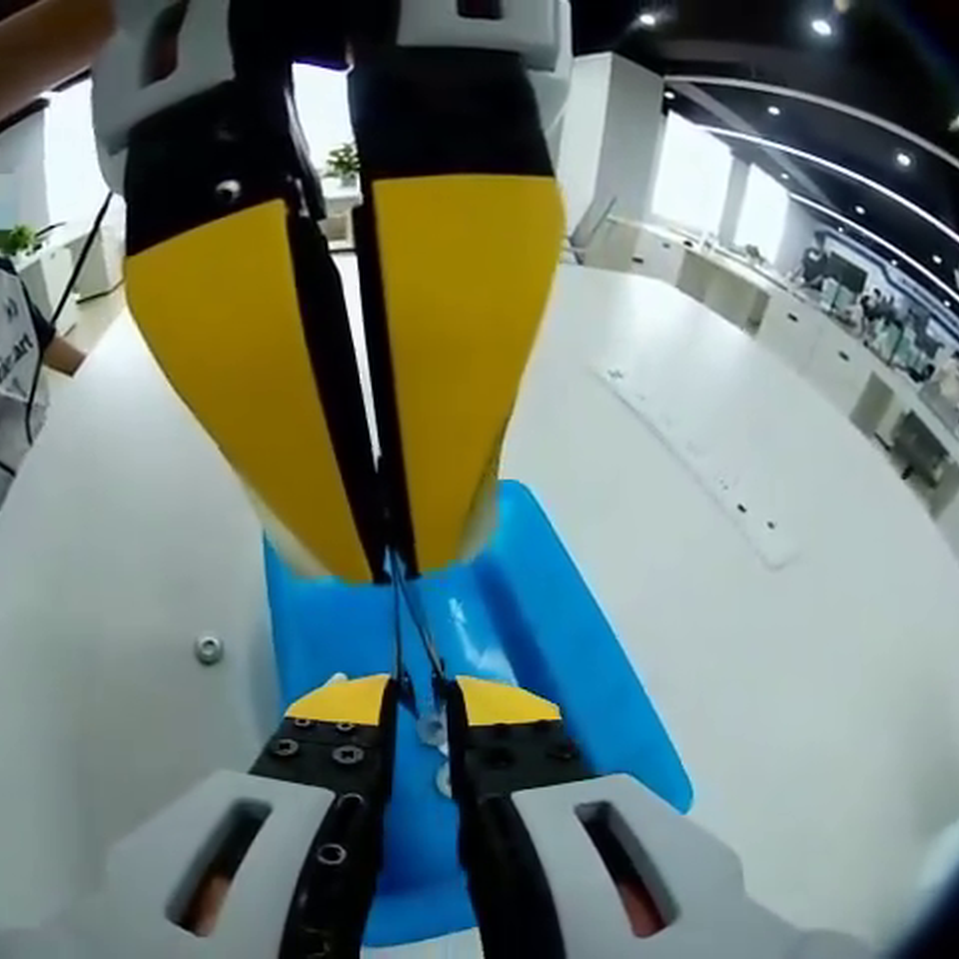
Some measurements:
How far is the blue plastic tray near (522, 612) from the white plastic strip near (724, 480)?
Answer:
Roughly 0.243 metres.
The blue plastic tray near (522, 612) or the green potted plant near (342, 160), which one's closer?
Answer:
The blue plastic tray.
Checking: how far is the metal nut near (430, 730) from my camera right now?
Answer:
Roughly 0.157 metres.
